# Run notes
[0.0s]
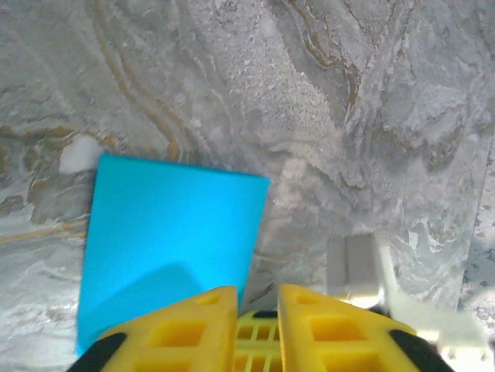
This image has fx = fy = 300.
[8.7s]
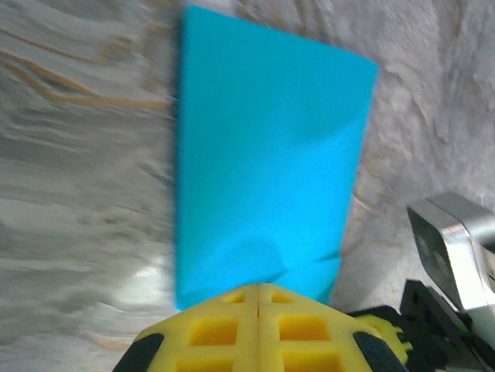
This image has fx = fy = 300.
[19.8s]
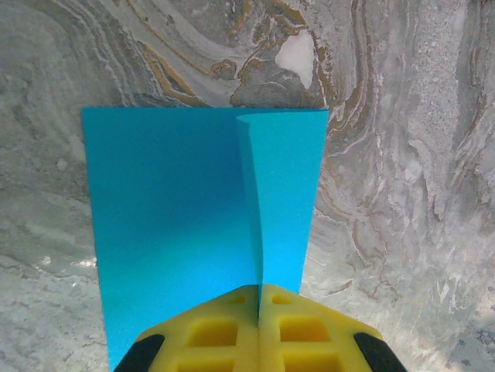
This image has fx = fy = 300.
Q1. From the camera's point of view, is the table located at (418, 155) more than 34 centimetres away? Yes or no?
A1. No

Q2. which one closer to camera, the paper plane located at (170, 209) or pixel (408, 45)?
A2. paper plane located at (170, 209)

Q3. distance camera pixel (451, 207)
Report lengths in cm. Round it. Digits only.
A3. 27

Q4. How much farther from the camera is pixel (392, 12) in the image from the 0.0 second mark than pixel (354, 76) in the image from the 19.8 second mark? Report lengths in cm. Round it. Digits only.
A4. 12

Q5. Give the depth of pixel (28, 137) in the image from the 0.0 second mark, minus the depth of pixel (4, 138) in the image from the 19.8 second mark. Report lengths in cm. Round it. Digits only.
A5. 5

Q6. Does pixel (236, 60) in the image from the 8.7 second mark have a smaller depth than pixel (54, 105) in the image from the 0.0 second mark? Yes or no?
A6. Yes

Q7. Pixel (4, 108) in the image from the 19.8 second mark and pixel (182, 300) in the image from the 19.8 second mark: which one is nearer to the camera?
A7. pixel (4, 108) in the image from the 19.8 second mark

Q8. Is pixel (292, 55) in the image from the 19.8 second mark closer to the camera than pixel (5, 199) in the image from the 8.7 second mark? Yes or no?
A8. No

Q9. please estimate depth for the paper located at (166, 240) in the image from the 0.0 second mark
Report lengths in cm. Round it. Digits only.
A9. 16

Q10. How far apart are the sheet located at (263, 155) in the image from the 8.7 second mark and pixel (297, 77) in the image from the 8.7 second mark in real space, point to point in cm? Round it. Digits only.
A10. 3

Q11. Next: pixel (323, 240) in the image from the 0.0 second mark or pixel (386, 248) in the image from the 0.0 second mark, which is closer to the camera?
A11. pixel (386, 248) in the image from the 0.0 second mark

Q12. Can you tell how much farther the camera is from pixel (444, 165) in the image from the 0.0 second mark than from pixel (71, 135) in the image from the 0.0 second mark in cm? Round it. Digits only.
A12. 25

